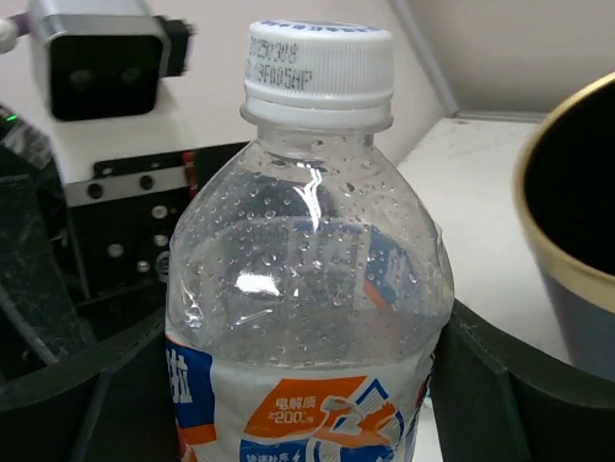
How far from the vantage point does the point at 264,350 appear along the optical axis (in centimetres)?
9.2

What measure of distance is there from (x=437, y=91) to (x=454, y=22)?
5.48 inches

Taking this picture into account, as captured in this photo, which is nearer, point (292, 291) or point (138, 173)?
point (292, 291)

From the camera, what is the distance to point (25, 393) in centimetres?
7.6

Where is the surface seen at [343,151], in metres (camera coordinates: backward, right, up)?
(-0.104, 0.008, 0.017)

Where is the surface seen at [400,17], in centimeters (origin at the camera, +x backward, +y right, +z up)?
(-85.4, 16.6, 37.9)

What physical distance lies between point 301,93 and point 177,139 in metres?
0.125

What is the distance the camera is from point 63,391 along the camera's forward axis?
0.075m

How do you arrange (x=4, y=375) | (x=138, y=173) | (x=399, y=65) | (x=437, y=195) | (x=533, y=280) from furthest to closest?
(x=399, y=65) > (x=437, y=195) > (x=533, y=280) > (x=138, y=173) > (x=4, y=375)

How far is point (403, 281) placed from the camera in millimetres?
98

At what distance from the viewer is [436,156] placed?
0.845 m

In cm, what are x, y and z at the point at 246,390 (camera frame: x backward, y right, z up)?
(-9.2, -1.2, -3.0)

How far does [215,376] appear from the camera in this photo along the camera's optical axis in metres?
0.093

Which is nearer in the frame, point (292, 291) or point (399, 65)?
point (292, 291)

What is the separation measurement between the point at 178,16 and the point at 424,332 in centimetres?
66.5

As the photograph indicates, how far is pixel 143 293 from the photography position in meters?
0.200

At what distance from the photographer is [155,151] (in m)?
0.204

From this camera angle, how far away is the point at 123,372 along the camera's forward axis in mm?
89

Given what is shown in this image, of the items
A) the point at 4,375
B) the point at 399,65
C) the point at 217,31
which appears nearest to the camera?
the point at 4,375

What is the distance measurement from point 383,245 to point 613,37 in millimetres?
726

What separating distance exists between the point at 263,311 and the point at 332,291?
1.4 centimetres

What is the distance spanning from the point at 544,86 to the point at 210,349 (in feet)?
2.746

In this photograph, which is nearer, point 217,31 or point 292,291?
point 292,291
